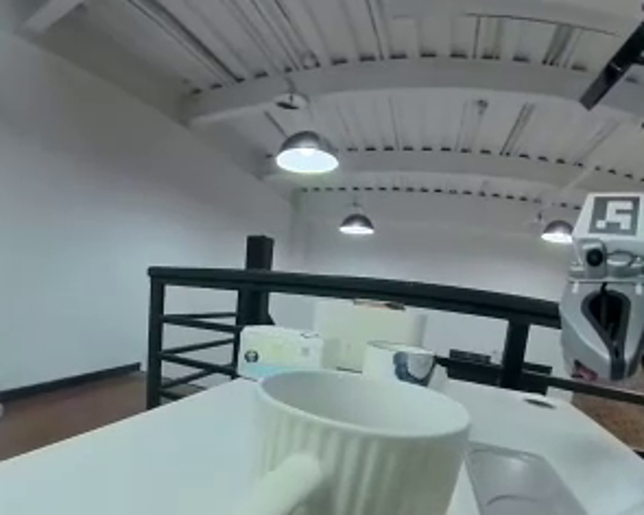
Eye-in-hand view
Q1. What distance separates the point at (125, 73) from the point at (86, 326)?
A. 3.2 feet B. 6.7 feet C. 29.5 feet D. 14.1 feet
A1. B.

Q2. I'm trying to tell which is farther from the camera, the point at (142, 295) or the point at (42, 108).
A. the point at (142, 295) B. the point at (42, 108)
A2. A.

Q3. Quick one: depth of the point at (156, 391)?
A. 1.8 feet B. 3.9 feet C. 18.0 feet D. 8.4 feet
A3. B.

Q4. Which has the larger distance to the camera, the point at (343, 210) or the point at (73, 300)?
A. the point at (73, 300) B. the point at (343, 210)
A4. B.

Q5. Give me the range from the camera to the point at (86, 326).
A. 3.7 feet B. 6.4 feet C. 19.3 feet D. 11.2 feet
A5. B.

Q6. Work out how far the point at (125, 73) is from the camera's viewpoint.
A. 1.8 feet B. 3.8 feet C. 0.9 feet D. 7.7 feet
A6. D.

